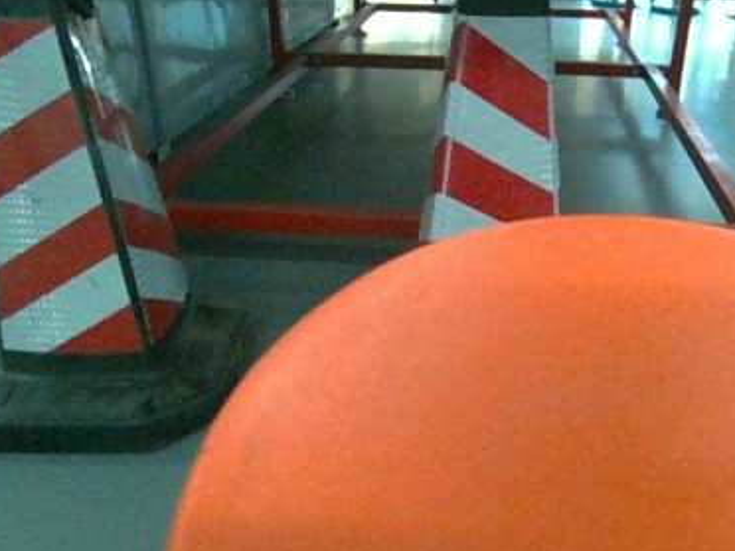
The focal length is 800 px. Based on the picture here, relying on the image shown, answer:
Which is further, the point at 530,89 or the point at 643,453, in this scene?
the point at 530,89

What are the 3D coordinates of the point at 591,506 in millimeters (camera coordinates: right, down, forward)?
(20, 21, 68)

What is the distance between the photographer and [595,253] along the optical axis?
3.88 inches

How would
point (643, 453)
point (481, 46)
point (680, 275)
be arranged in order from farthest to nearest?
point (481, 46), point (680, 275), point (643, 453)

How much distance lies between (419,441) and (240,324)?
3.830 feet

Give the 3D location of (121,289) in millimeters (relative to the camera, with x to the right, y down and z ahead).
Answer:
(-303, 20, 1035)

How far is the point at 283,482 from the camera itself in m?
0.08

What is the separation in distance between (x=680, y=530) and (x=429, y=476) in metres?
0.02

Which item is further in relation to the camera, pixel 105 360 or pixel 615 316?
pixel 105 360

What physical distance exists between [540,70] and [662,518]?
0.93 m

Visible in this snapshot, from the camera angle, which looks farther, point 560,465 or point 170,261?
point 170,261

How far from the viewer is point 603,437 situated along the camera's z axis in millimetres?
73

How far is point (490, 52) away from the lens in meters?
0.93

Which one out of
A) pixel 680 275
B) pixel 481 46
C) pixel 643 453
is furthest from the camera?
pixel 481 46

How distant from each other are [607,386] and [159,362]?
1.06 meters

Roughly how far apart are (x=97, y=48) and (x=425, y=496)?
3.386ft

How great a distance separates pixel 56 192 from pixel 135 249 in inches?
4.31

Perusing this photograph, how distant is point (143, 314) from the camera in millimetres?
1050

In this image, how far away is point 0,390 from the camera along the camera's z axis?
106.0cm

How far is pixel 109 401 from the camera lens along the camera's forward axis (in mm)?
1043

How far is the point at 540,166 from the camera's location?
0.97 meters

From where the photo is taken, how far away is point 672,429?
0.238 ft

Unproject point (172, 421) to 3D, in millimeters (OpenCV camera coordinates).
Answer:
(-247, 188, 1037)
